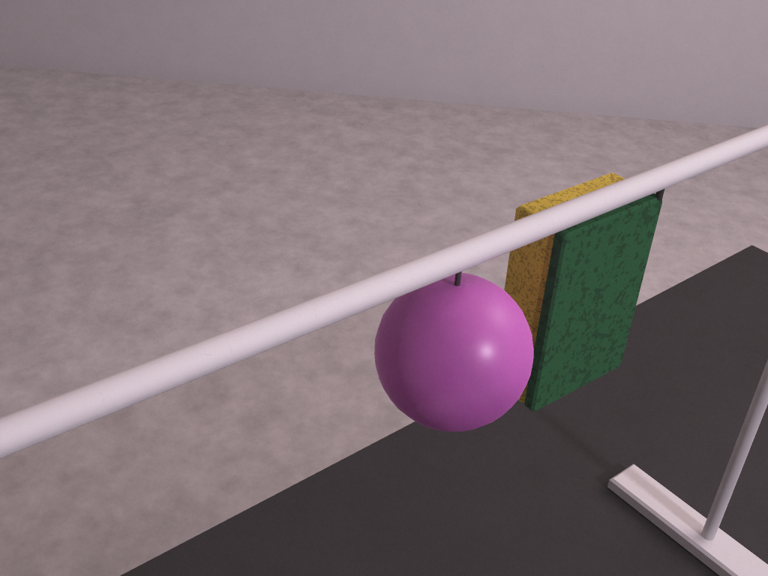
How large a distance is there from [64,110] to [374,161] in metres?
1.027

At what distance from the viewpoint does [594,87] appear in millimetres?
2870

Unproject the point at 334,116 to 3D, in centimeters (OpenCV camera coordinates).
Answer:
(-16.3, -55.9, 280.1)

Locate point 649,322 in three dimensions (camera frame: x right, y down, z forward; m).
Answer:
(0.269, 0.035, 0.872)

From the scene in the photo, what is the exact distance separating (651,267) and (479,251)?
1940 millimetres

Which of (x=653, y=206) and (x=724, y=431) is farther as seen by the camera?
(x=724, y=431)

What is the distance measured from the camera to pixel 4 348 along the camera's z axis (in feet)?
5.714

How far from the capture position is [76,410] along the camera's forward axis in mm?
213

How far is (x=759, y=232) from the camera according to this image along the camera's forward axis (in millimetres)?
2292

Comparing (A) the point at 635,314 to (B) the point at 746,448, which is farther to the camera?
(A) the point at 635,314

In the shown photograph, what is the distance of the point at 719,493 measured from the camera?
604 millimetres

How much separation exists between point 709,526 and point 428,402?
422 mm

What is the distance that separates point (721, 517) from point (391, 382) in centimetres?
42.0

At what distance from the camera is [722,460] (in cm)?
71.4

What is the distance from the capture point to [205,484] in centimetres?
146.7

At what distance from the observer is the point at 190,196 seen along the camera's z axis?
2.309m

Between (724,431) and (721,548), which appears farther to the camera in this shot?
(724,431)
